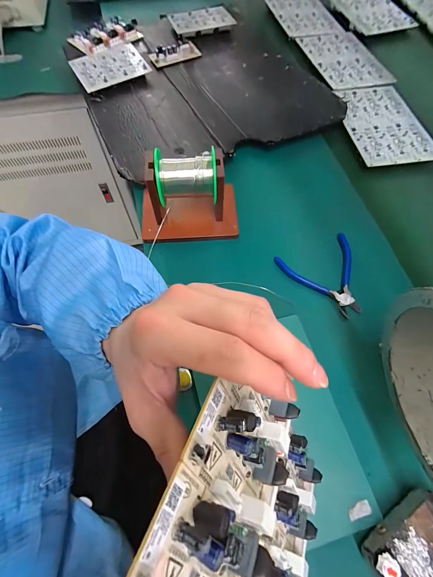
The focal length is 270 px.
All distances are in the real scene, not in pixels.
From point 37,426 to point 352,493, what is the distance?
0.318m

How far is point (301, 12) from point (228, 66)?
0.257 metres

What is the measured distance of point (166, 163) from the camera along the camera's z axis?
1.126 feet

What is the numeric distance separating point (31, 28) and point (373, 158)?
89.0 centimetres

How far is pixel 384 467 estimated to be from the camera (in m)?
0.280

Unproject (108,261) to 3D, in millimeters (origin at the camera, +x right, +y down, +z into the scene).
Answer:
(-88, -21, 218)

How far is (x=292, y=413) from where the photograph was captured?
185mm

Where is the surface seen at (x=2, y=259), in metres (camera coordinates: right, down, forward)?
(-0.202, -0.026, 0.254)

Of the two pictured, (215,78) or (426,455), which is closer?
(426,455)

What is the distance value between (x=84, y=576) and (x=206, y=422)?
384mm

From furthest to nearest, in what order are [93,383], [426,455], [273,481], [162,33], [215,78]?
[162,33] > [215,78] > [93,383] > [426,455] > [273,481]

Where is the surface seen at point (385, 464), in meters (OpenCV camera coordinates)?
(0.183, 0.192, 0.281)

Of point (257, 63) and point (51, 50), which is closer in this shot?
point (257, 63)

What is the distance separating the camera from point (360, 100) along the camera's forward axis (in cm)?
51.5

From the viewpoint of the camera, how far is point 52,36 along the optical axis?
70.9 centimetres

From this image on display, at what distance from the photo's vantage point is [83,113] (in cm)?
68.6

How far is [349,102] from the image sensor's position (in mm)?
511

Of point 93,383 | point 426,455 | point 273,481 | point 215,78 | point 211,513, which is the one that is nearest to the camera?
point 211,513

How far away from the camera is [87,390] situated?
1.262 feet

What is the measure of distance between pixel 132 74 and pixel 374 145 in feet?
1.585

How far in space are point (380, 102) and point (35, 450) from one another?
2.406 ft

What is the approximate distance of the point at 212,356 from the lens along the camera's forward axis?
122mm

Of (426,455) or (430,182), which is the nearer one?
(426,455)
